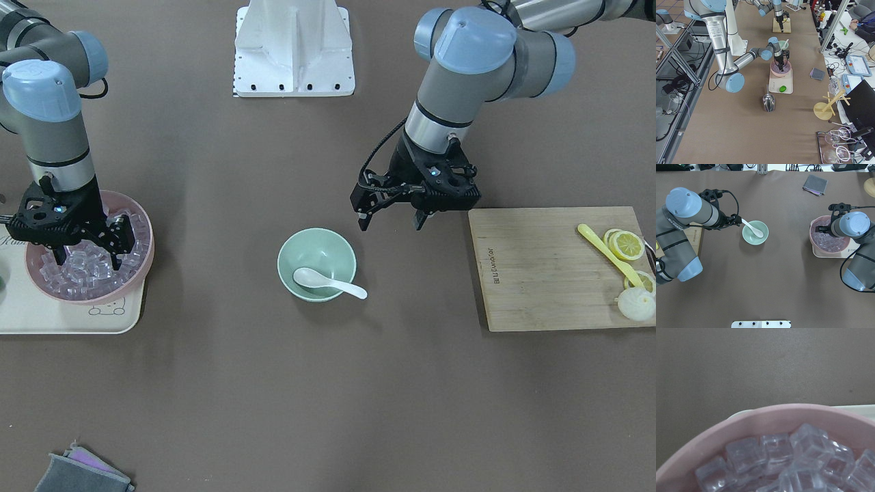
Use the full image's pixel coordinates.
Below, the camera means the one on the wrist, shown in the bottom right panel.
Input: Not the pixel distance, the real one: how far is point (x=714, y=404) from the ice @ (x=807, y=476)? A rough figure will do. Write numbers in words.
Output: thirteen centimetres
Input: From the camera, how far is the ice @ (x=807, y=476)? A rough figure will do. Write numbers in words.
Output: sixteen centimetres
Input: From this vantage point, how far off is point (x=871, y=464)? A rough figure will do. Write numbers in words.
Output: sixteen centimetres
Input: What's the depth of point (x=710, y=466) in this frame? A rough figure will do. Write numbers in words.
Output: fifteen centimetres
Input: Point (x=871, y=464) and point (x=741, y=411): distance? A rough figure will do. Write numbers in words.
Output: thirteen centimetres
